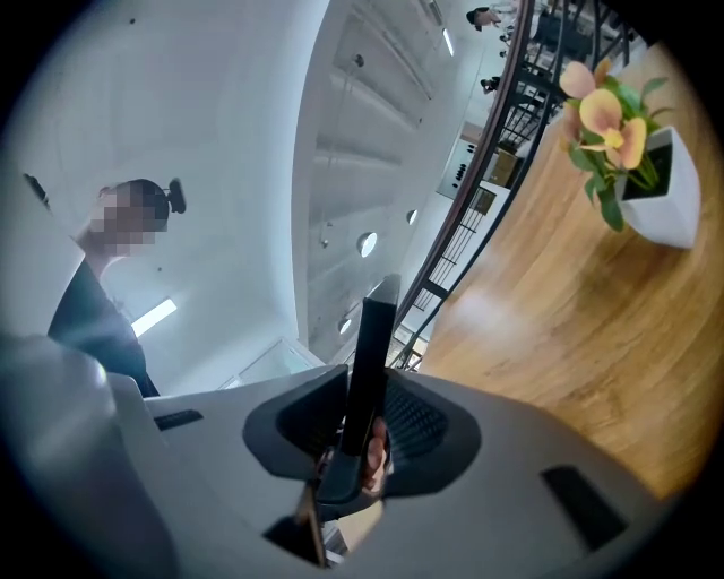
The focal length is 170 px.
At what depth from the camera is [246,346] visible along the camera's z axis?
2.287 metres

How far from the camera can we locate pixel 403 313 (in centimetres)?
126.7

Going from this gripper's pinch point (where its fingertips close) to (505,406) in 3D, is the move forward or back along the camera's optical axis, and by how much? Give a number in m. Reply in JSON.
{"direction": "back", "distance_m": 0.060}

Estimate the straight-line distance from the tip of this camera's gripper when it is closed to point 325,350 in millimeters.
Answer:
5398

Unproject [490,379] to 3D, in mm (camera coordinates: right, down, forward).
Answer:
(206, 155, 219)

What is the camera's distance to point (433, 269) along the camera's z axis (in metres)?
1.003

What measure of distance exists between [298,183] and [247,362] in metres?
2.498

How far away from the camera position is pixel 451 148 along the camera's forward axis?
4498 millimetres

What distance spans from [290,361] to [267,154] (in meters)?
3.062

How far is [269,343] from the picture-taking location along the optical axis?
8.038ft

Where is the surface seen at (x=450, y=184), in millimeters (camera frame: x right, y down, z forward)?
(3048, -3500, 5115)

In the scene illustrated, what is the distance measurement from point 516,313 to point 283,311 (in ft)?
9.280

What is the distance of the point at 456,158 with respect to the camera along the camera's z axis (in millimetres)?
4589

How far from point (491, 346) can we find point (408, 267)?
256.40 inches

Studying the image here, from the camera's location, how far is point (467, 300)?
56.4 centimetres

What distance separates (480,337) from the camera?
1.097 feet

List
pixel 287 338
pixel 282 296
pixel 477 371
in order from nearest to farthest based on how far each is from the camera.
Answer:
pixel 477 371
pixel 282 296
pixel 287 338

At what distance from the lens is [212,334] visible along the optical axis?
86.73 inches

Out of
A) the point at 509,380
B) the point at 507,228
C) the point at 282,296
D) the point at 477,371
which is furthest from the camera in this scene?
the point at 282,296

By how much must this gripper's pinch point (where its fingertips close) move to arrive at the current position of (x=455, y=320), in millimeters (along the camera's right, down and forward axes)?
(342, 79, 469)

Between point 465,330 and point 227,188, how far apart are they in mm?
2181

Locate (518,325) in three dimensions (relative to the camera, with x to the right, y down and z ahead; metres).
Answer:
(0.261, 0.069, 0.226)

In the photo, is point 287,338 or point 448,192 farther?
point 448,192

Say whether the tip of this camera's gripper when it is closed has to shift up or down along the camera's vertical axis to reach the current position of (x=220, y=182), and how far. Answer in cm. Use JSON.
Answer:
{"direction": "up", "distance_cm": 104.3}

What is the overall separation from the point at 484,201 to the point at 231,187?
602.5cm

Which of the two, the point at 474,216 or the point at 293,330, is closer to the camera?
the point at 293,330

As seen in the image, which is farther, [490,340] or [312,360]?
[312,360]
